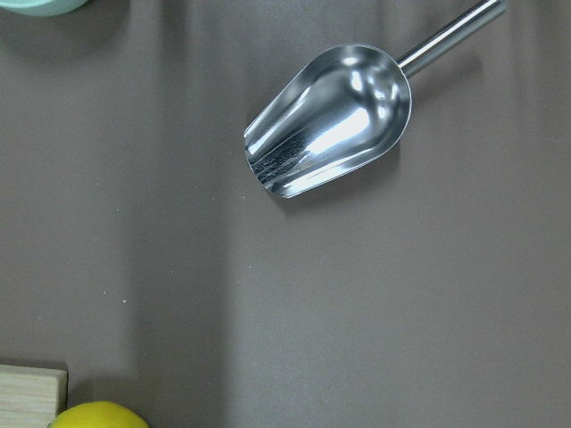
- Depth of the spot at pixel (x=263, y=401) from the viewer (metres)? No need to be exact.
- 0.37 m
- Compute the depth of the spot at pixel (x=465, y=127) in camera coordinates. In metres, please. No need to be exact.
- 0.37 m
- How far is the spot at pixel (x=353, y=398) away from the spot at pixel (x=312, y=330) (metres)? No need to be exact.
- 0.07 m
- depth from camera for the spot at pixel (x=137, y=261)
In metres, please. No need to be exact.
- 0.38 m
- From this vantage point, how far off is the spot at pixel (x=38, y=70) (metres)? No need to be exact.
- 0.38 m
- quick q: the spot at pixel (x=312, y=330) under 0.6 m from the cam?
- yep
